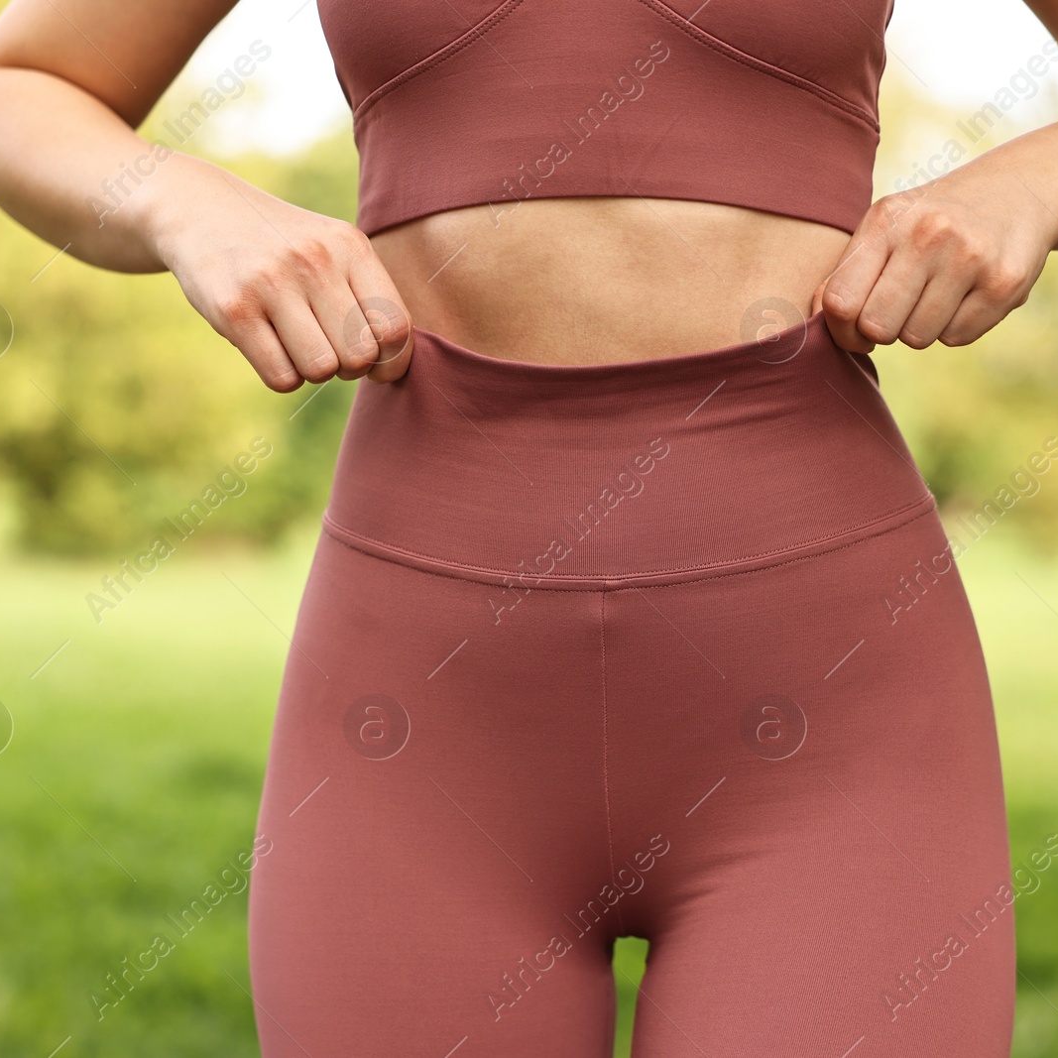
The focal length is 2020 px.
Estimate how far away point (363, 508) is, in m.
1.025
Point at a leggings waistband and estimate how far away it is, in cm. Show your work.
Location: (623, 462)
Edge pixels: (333, 481), (908, 452)
Apparent size = √((908 − 333)² + (481 − 452)²) = 576 px
True size ≈ 28.0 cm
Distance = focal length × true size ÷ apparent size = 2020 × 28.0 ÷ 576 = 98.2 cm
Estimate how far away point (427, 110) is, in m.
1.015
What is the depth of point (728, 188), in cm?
99.4
